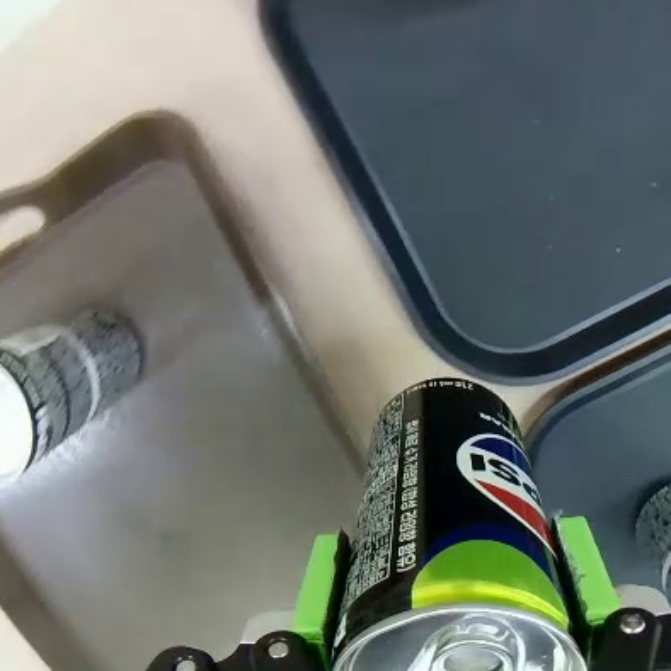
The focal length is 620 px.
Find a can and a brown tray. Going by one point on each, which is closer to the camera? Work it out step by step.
Can: at (455, 651), depth ≈ 11.1 cm
Brown tray: at (162, 528), depth ≈ 34.0 cm
Depths: 11.1 < 34.0
Closer to the camera: can
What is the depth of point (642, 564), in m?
0.348
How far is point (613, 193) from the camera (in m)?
0.286
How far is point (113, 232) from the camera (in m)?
0.292
